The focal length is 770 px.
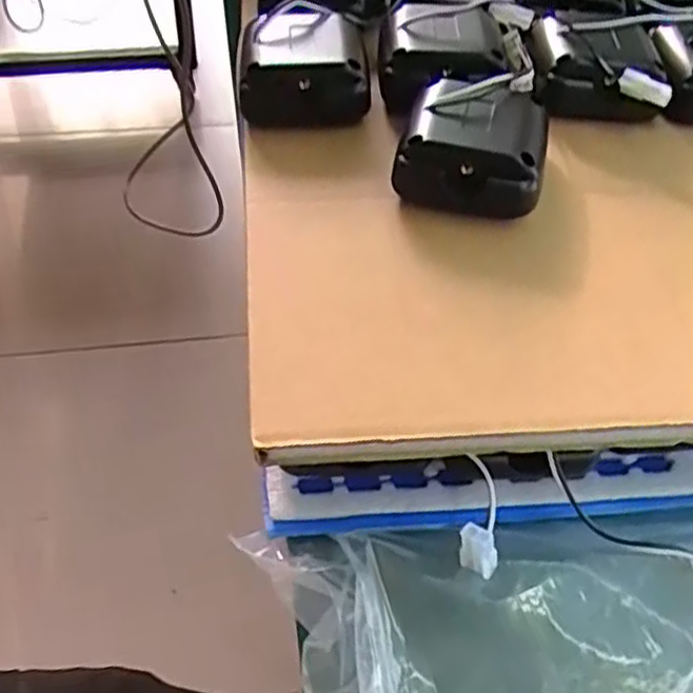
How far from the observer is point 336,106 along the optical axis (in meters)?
0.383

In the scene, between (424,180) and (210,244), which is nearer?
(424,180)

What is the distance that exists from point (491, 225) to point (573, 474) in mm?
113

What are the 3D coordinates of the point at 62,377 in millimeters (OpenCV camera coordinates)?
(-509, 56, 1388)

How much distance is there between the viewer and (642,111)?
395 mm

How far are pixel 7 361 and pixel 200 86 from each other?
28.97 inches

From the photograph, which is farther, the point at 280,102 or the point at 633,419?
the point at 280,102

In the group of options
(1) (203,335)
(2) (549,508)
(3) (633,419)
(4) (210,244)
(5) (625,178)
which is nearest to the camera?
(3) (633,419)

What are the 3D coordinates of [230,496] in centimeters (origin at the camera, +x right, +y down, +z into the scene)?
(-23.8, 30.7, 157.8)

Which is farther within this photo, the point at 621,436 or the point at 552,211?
the point at 552,211

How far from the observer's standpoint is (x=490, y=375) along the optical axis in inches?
11.43

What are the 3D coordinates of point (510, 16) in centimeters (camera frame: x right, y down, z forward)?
(8.8, -17.8, 41.8)

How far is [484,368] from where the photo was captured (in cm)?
29.5

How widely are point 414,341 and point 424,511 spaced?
0.234 ft

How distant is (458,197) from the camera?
34.0 centimetres

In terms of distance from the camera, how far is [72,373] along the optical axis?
138.0cm

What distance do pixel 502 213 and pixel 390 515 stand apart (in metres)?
0.140

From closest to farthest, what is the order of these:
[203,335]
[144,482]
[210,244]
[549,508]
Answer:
[549,508] → [210,244] → [203,335] → [144,482]

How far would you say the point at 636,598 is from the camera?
0.932 ft

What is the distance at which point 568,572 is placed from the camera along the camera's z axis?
0.290m

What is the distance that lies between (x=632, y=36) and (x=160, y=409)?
1209mm

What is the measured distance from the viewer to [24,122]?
6.946ft

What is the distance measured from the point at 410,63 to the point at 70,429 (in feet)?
4.122
